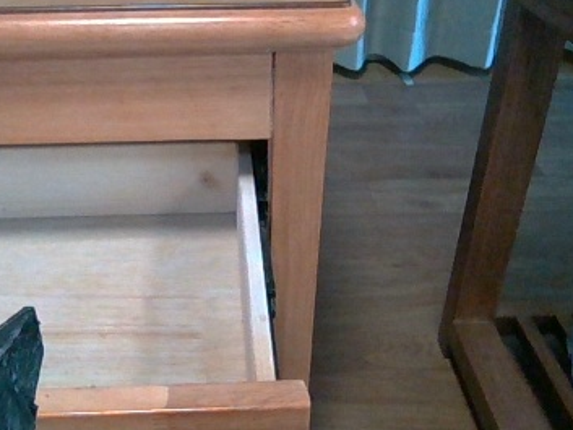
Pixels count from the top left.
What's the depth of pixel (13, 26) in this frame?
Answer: 0.354 meters
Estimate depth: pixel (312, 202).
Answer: 0.456 meters
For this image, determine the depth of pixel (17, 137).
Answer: 0.404 meters
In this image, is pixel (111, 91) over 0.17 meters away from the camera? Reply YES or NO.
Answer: YES
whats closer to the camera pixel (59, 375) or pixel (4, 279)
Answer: Pixel (59, 375)
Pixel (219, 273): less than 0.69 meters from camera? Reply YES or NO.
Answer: YES
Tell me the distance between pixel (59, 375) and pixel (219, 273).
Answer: 0.133 meters
